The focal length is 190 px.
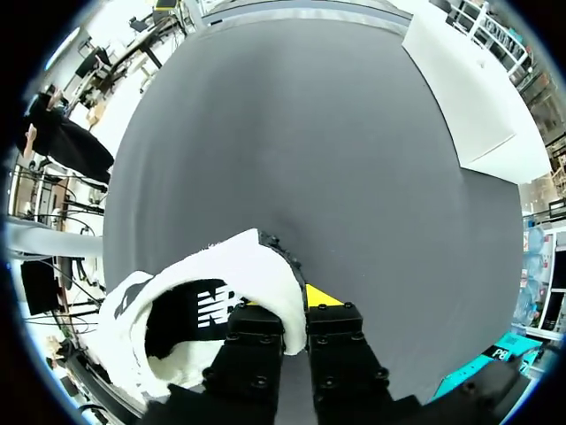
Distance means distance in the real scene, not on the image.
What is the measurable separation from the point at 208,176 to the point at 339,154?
173 millimetres

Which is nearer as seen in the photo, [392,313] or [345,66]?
[392,313]

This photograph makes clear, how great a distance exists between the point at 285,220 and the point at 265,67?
28.1 cm

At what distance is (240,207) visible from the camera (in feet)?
0.71

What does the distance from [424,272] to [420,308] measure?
2.04 inches

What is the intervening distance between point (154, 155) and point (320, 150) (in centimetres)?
27.4

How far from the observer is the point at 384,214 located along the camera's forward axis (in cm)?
20.8

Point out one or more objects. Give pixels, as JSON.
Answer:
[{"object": "dark insole", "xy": [199, 320]}]

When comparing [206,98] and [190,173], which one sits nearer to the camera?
[190,173]

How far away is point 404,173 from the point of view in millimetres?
214

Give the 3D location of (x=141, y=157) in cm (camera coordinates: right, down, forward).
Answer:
(-28.1, -11.0, 23.7)

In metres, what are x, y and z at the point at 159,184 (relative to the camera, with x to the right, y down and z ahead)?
(-0.210, -0.051, 0.226)

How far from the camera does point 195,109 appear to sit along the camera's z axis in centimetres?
24.5

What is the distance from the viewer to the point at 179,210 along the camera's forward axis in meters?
0.22

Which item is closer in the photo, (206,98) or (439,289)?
(439,289)

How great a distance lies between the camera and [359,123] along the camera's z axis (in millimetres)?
226

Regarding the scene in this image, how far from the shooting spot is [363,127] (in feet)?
0.74

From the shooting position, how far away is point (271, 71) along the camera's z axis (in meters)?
0.25
